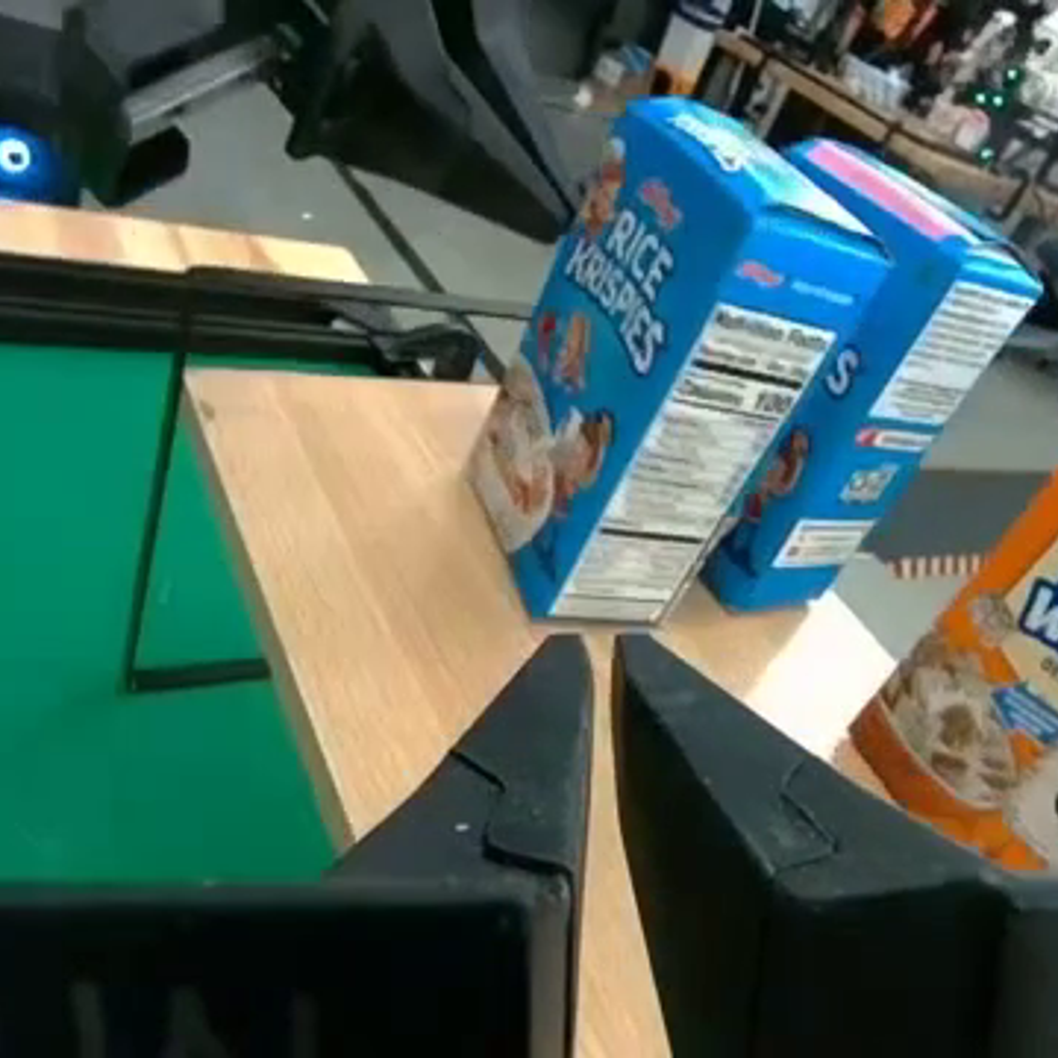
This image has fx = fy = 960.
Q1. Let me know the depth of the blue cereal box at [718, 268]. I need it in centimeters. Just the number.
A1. 20.1

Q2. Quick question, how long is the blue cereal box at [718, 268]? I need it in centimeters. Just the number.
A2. 12.5

